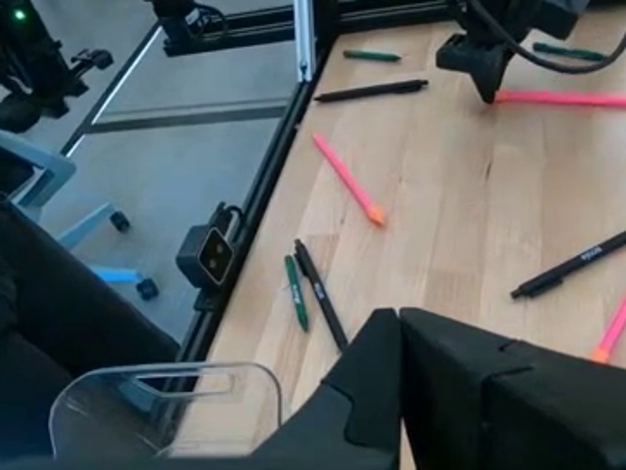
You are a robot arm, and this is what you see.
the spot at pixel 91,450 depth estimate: 40.8 centimetres
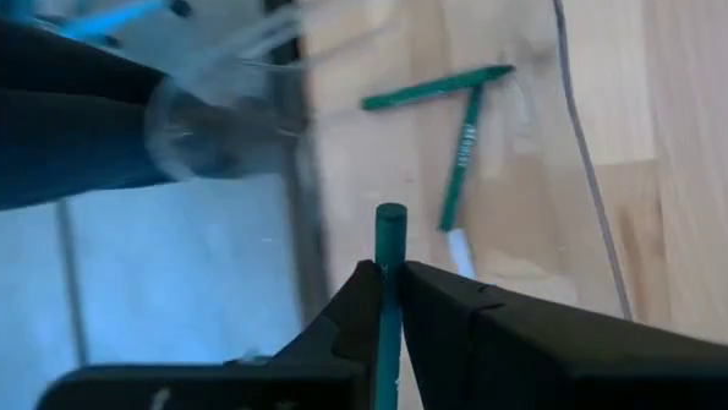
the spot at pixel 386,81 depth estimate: 25.2 centimetres
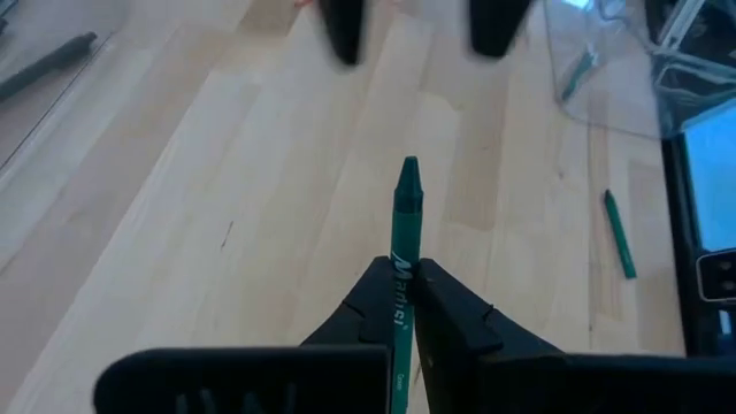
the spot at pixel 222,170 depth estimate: 30.1 centimetres
